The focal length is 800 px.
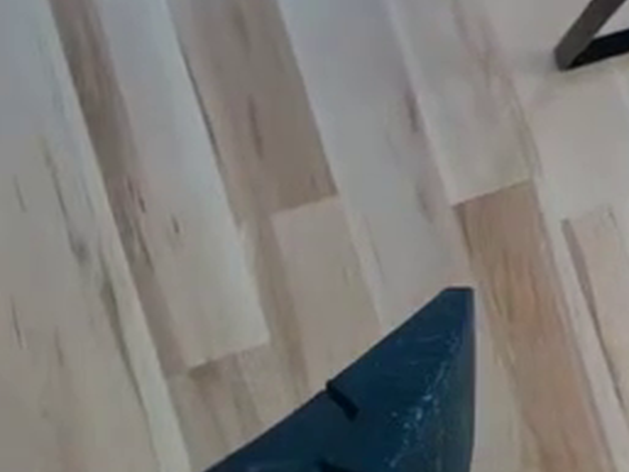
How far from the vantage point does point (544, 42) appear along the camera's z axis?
1.126 feet

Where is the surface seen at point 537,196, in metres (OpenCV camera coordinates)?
(0.098, -0.017, 0.341)

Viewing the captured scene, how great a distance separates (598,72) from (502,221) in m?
0.082

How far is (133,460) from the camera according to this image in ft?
1.136

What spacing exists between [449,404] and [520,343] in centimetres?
27.4

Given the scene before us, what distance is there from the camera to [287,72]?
1.144ft

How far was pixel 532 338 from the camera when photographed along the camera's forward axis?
1.111 feet

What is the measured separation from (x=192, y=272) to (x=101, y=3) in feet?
0.387

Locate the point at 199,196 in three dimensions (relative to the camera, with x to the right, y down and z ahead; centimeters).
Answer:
(-4.5, -1.7, 34.9)

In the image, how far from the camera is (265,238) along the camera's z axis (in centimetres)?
34.7

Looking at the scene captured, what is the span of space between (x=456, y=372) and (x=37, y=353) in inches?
11.60

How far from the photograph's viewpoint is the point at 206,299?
0.347m

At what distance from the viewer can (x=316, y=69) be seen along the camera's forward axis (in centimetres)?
34.8

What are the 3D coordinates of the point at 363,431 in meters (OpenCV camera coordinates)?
(0.004, 0.016, 0.067)

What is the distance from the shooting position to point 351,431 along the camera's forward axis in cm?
6.7

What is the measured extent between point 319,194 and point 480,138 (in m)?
0.074

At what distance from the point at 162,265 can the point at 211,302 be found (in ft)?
0.081

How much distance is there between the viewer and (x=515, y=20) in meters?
0.344
